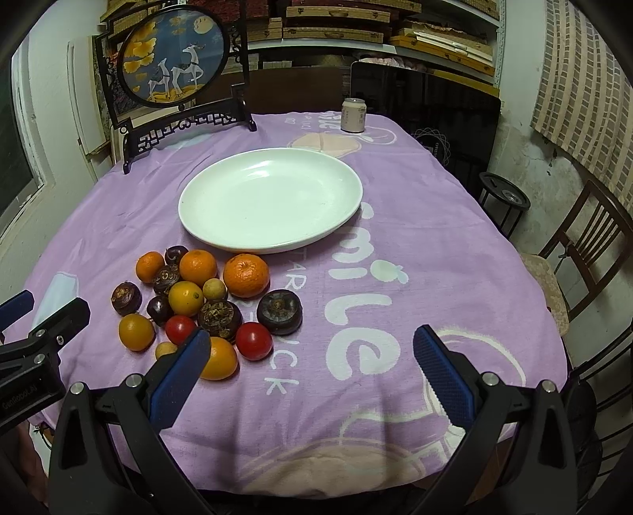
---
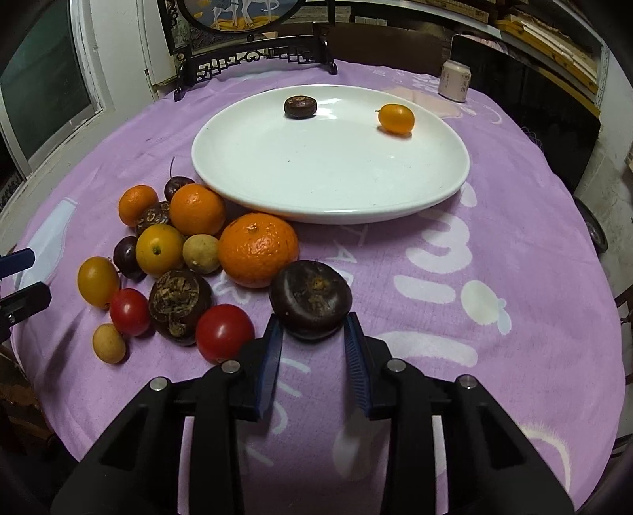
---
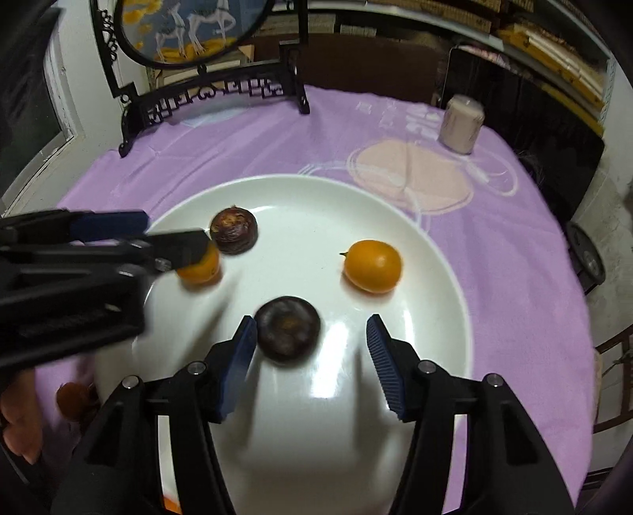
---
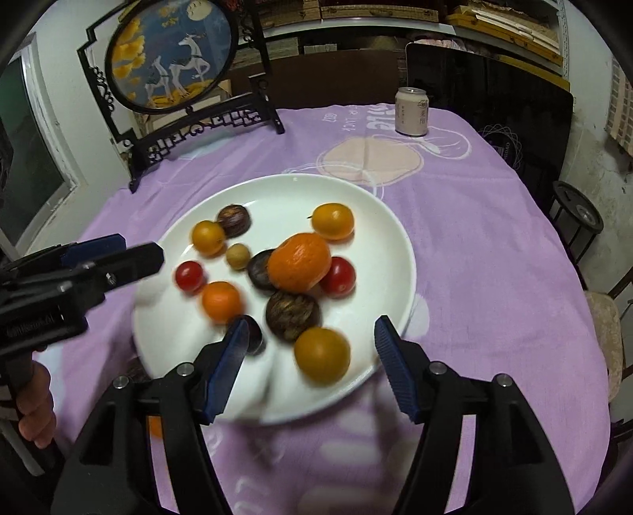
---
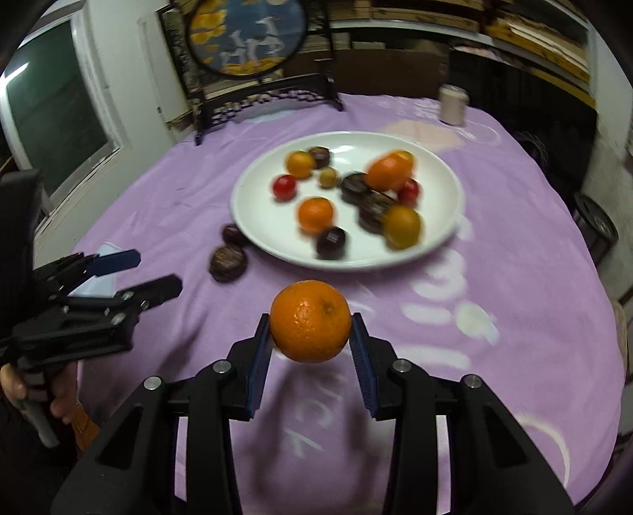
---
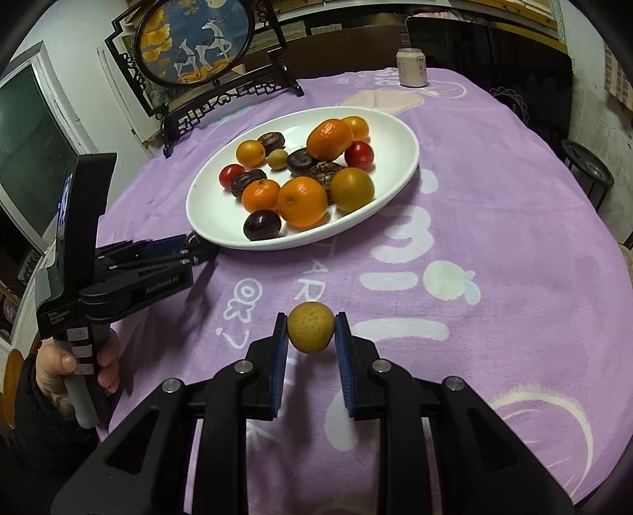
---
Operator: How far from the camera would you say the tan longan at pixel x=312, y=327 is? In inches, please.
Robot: 4.3 inches
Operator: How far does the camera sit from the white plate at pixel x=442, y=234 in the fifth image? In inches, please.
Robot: 7.0 inches
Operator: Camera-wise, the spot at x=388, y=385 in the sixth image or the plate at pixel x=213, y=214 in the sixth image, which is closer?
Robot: the spot at x=388, y=385 in the sixth image
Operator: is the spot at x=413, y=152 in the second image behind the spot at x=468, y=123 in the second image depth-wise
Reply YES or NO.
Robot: NO
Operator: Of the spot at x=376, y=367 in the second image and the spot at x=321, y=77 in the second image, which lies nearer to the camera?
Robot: the spot at x=376, y=367 in the second image
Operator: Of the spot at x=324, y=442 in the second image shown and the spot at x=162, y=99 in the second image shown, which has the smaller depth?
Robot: the spot at x=324, y=442 in the second image shown
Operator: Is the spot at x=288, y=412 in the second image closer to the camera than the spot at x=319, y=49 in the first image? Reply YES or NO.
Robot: YES
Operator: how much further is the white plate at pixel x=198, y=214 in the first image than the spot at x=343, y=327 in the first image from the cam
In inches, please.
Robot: 3.6 inches
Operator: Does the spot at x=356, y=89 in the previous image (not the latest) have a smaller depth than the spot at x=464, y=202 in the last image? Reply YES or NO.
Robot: NO
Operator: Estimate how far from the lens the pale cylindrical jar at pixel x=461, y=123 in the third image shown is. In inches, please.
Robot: 10.9 inches
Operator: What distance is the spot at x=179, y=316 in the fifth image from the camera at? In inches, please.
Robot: 7.9 inches
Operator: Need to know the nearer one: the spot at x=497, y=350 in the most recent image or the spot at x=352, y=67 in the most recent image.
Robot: the spot at x=497, y=350 in the most recent image
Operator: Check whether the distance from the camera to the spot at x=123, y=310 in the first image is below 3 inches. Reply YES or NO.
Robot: NO
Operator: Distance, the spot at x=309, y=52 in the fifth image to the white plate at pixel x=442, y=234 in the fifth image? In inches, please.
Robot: 51.0 inches
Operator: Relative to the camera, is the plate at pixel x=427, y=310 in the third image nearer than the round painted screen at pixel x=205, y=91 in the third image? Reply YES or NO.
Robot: YES
